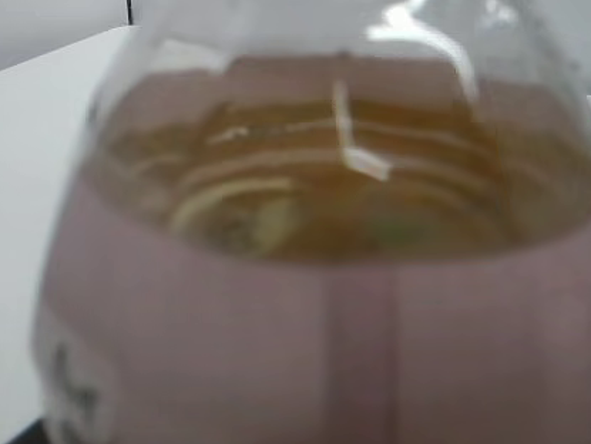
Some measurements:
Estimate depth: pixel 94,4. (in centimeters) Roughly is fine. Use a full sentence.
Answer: Pixel 94,4 has a depth from the camera of 56 cm.
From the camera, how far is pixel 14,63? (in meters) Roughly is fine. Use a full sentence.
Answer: The camera sees pixel 14,63 at a depth of 0.52 m.
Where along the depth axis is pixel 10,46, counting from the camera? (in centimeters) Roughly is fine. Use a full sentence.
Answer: Pixel 10,46 is at a depth of 51 cm.
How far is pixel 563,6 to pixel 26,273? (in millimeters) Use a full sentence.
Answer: The 3D distance between pixel 563,6 and pixel 26,273 comes to 352 mm.
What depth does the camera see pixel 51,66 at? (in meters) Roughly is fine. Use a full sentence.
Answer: Seen from the camera, pixel 51,66 lies at a depth of 0.49 m.
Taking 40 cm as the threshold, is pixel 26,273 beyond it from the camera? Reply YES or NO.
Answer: NO.
